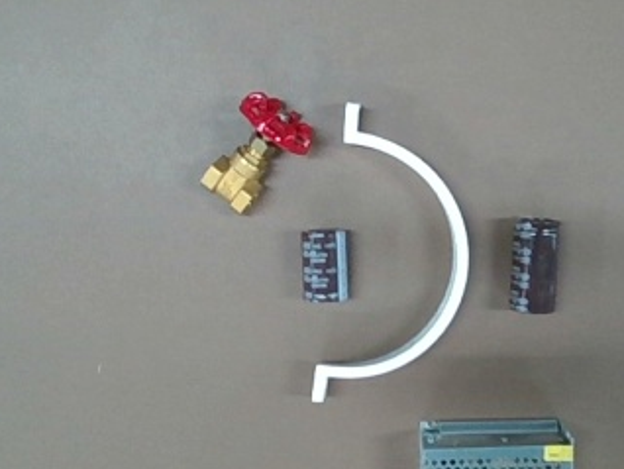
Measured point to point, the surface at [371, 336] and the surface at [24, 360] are 24.3cm apart.
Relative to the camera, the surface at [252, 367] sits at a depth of 53.2cm.
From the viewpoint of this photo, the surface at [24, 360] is 54.6cm away.
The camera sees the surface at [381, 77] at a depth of 50.9cm.
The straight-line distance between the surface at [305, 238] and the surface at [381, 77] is 11.9cm.
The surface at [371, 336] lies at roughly 52.3cm from the camera.
